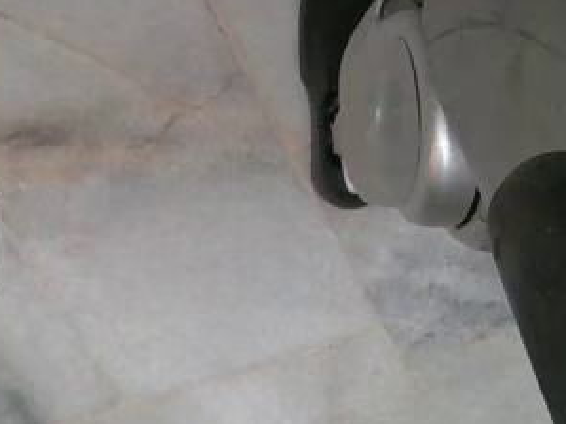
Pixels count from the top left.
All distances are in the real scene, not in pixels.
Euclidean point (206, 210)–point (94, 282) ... 4.2 in.
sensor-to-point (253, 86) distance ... 23.0 in.
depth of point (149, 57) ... 22.6 in.
